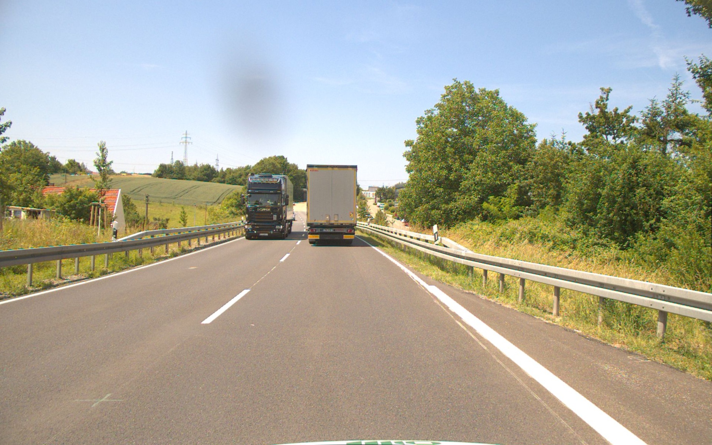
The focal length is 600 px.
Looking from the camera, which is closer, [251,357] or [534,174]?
[251,357]

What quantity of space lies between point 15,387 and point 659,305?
7.23 meters

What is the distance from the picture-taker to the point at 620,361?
678 cm

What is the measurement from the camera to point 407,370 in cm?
619

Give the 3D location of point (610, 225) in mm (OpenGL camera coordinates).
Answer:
(11701, -284, -28227)

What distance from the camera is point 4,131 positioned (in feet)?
62.1

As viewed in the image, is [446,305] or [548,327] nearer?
[548,327]

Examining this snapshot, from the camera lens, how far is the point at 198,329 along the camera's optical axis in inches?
330

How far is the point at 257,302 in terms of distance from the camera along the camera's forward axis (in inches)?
437

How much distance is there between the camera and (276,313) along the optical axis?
32.5 feet

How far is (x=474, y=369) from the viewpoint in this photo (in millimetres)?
6270

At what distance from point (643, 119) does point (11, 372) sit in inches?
1485

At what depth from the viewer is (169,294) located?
12107 millimetres

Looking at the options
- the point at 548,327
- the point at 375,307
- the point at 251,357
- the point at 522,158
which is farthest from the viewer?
the point at 522,158

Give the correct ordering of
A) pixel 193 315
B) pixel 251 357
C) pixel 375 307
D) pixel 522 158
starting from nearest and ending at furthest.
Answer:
pixel 251 357 < pixel 193 315 < pixel 375 307 < pixel 522 158

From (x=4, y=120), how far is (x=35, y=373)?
629 inches

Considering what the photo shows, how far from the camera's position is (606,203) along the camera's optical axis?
91.0 feet

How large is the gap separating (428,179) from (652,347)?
3964 cm

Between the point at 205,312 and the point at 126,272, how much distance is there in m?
8.48

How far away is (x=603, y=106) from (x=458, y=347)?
3401 centimetres

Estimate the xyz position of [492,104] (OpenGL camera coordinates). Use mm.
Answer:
(10247, 8540, -47011)

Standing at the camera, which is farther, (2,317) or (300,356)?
(2,317)

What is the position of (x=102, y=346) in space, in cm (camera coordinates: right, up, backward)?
(-310, -146, -718)
